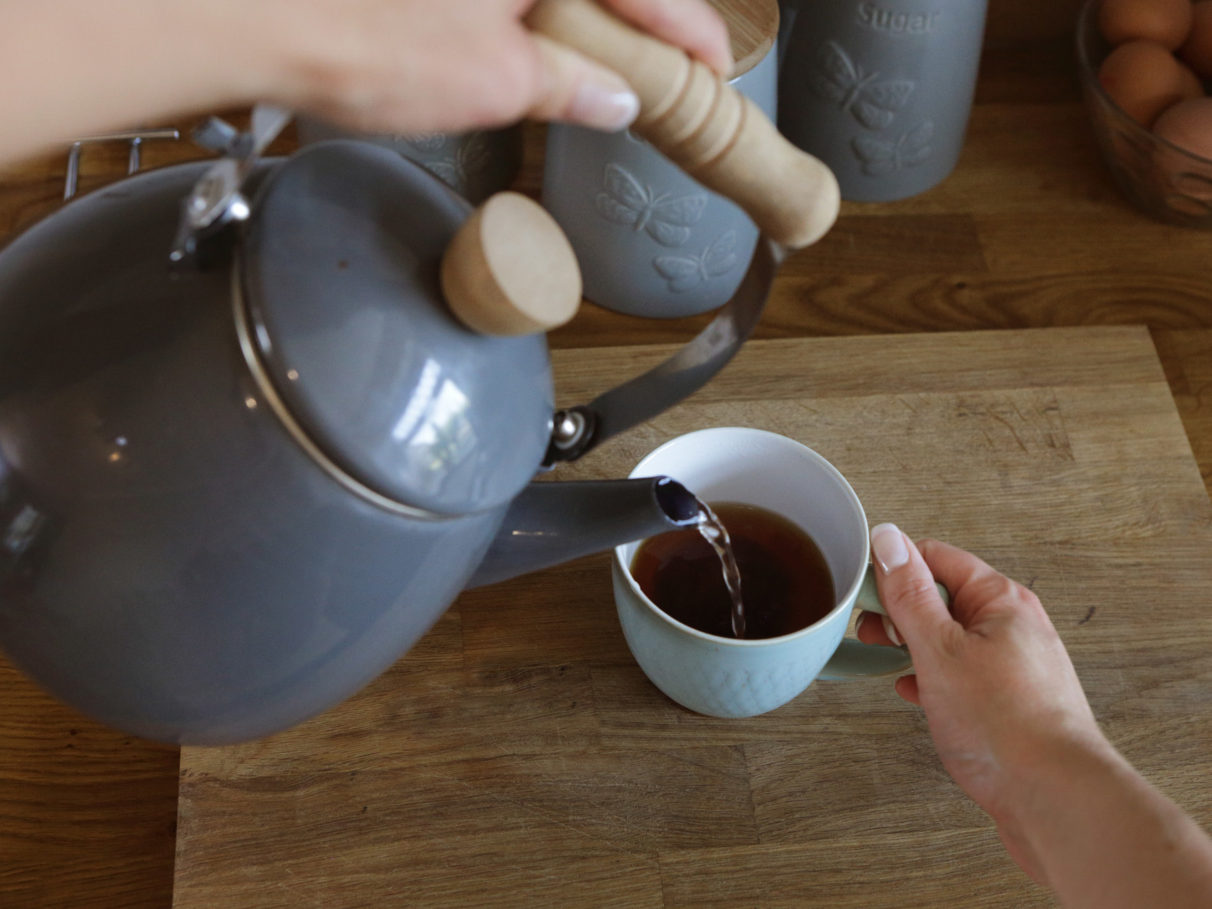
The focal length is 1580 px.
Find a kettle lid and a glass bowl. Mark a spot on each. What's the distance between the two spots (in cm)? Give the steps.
Kettle lid: at (385, 335), depth ≈ 43.8 cm
Glass bowl: at (1209, 179), depth ≈ 83.1 cm
Gap in the image plane ≈ 36.3 cm
Depth gap = 83.1 - 43.8 = 39.3 cm
Straight-line distance = √(gap in the image plane² + depth gap²) = √(36.3² + 39.3²) = 53.5 cm
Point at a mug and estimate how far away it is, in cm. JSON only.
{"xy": [771, 657], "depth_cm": 56.1}
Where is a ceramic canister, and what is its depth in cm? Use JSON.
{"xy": [440, 155], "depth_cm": 78.3}
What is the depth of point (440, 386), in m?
0.445
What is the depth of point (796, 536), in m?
0.635
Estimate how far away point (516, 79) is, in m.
0.439
